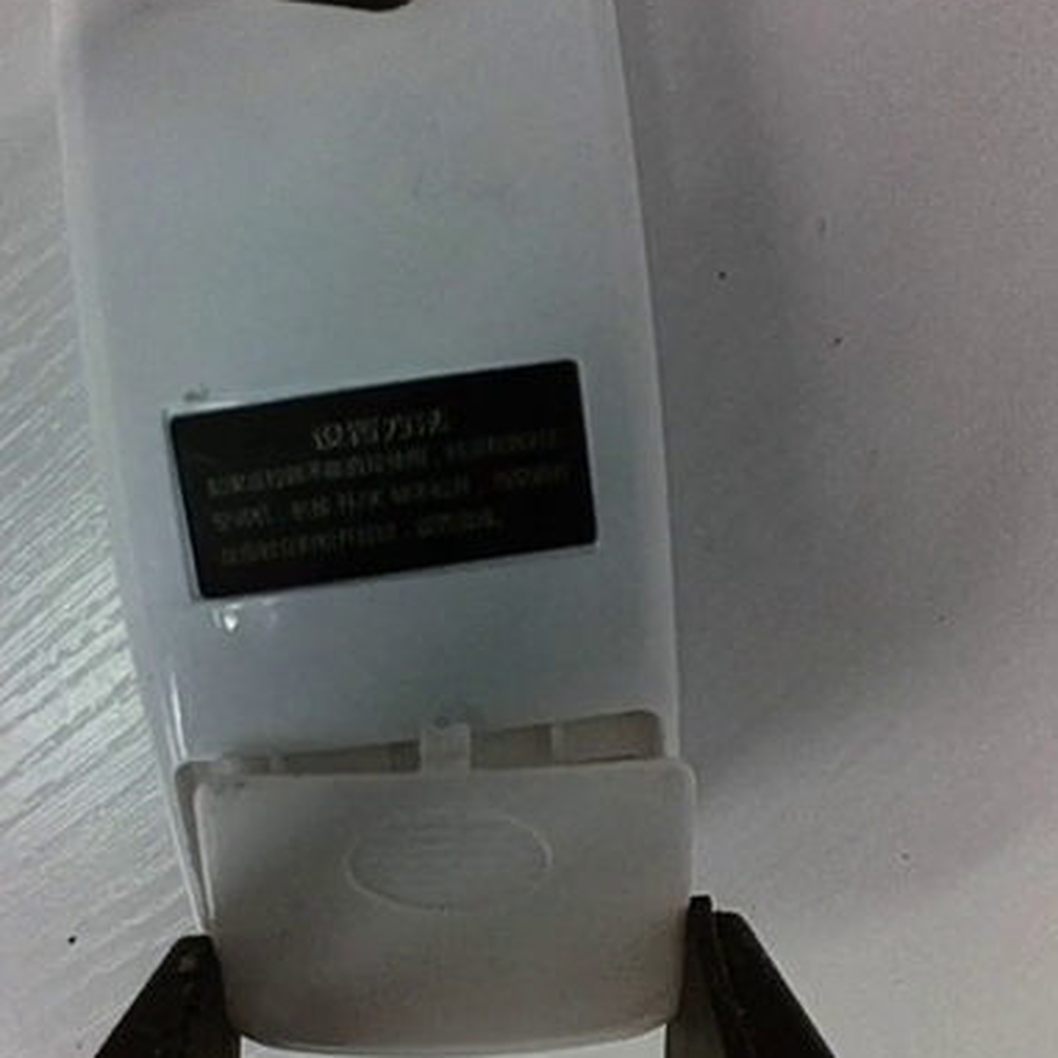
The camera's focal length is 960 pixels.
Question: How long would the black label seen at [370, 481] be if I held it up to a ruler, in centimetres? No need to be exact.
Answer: 4 centimetres

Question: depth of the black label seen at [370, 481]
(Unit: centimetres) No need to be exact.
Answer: 8 centimetres

